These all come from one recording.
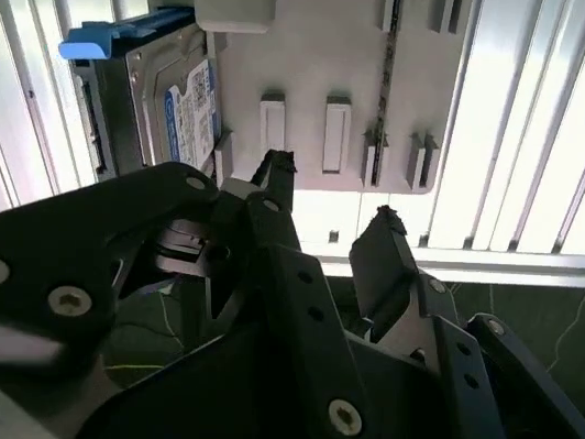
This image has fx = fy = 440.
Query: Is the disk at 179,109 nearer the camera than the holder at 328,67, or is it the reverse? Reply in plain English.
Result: The closer one is the disk.
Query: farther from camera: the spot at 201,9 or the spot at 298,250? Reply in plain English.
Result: That's the spot at 201,9.
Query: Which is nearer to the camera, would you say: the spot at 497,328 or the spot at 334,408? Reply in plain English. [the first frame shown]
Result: the spot at 334,408
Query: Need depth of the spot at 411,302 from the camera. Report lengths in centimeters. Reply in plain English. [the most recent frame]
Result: Looks like 11.5 cm.
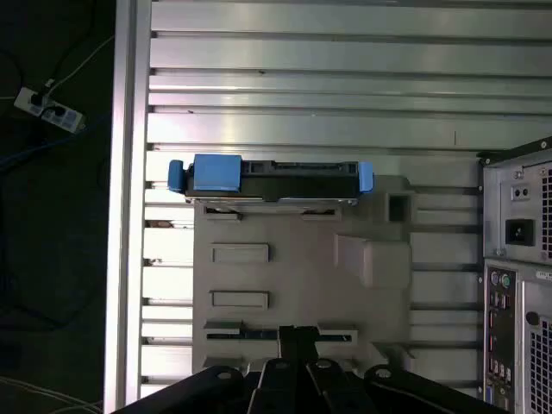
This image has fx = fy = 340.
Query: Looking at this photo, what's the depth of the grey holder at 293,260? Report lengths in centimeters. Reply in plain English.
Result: Looks like 34.1 cm.
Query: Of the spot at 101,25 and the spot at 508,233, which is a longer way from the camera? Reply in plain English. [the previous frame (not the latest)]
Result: The spot at 508,233 lies farther out.
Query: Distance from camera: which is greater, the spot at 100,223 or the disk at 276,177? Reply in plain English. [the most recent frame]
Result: the spot at 100,223
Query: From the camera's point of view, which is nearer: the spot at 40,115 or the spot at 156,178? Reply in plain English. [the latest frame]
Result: The spot at 156,178 is nearer.
